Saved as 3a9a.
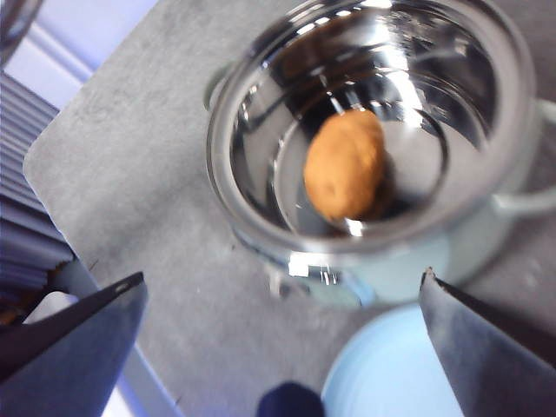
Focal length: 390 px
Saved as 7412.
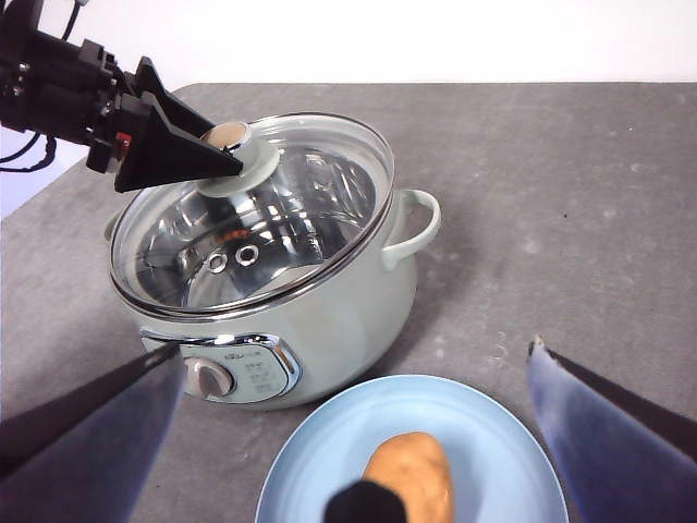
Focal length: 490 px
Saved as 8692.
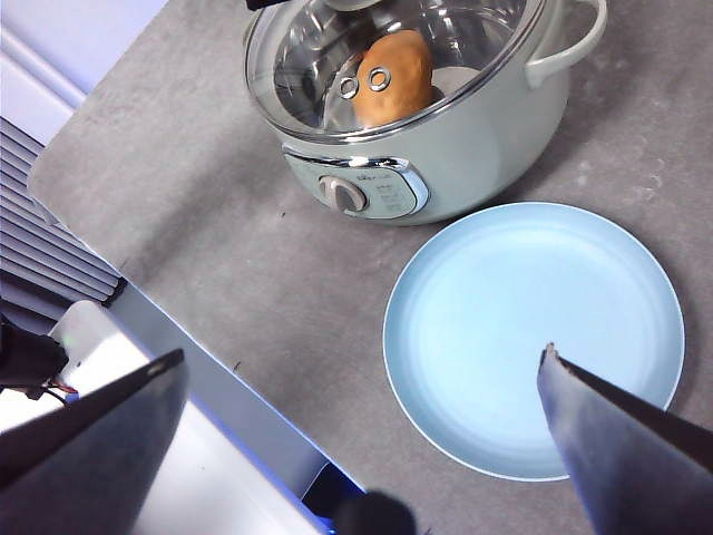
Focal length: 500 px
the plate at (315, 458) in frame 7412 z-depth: 0.37m
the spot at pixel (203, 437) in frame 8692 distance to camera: 0.44m
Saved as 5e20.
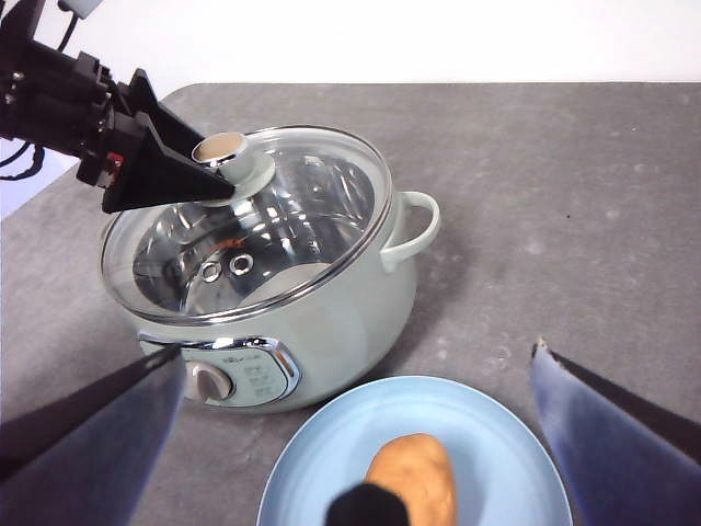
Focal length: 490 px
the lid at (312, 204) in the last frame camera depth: 0.49m
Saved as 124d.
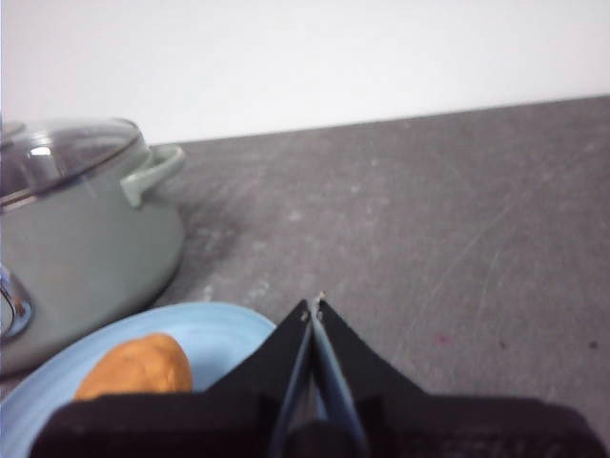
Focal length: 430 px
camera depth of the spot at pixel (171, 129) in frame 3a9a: 0.56m
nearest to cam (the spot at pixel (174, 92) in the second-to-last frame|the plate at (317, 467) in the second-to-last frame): The plate at (317, 467) in the second-to-last frame
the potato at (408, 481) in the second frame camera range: 0.30m
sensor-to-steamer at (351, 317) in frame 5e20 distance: 0.36m
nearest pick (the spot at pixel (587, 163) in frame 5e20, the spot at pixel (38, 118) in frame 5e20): The spot at pixel (38, 118) in frame 5e20
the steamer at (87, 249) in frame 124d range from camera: 0.31m
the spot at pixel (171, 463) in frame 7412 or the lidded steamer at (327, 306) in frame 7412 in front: The spot at pixel (171, 463) in frame 7412
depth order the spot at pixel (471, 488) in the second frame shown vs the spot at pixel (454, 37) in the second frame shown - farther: The spot at pixel (454, 37) in the second frame shown
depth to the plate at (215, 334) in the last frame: 0.33m
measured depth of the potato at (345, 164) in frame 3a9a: 0.30m
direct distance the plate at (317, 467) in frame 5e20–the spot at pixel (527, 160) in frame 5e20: 0.42m
